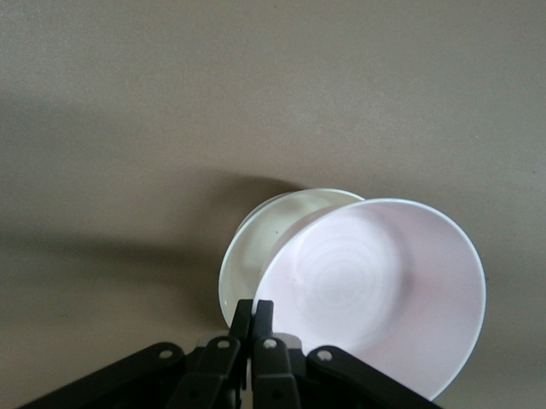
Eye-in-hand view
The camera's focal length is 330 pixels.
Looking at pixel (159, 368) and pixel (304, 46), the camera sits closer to pixel (159, 368).
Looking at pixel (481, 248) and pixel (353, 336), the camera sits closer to pixel (353, 336).
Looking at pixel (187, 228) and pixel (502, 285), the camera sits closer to pixel (187, 228).
